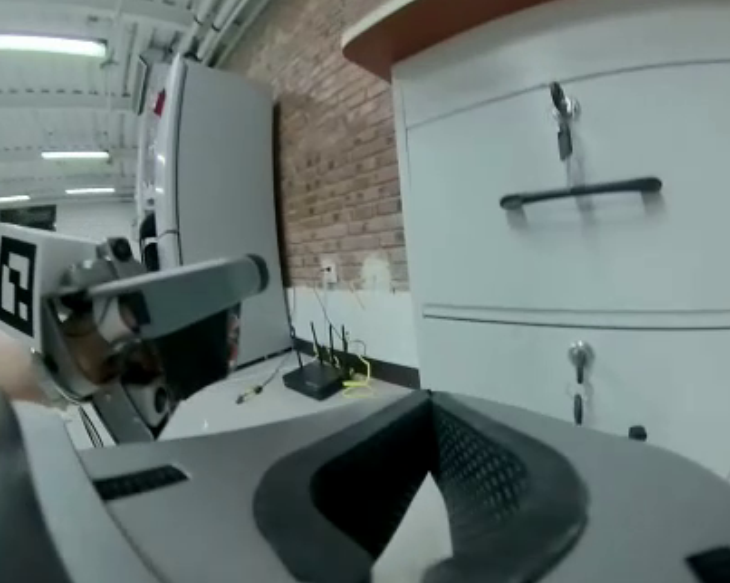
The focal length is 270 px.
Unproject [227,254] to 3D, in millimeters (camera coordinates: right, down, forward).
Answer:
(-681, -169, 1338)

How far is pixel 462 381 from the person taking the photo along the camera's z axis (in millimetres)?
253

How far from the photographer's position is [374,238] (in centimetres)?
105.9

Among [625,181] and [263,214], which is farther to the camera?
[263,214]

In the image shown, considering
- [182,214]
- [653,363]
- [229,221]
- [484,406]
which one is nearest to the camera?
[484,406]

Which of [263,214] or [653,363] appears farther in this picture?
[263,214]

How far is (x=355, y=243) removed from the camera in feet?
3.74

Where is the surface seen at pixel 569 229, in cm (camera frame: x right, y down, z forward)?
(14.4, -4.3, 15.6)

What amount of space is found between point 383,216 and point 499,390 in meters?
0.86

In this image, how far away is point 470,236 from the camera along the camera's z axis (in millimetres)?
216

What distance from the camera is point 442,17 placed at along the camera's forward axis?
0.525 ft

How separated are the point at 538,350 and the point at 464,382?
84 mm

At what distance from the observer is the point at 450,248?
234mm

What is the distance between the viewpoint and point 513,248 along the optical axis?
0.19 m

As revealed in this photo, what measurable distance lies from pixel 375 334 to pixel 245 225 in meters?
0.87

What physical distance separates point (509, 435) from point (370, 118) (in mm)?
1140

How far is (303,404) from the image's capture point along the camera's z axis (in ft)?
3.30

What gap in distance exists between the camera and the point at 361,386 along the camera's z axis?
1069 millimetres

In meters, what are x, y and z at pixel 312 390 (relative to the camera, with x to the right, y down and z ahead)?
(-0.203, 0.367, 1.036)

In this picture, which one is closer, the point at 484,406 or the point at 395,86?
the point at 484,406

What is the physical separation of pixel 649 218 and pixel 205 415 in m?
1.28

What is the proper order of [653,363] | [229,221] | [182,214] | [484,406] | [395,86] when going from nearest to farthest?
[484,406] → [653,363] → [395,86] → [182,214] → [229,221]

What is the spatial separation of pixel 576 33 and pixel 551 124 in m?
0.08
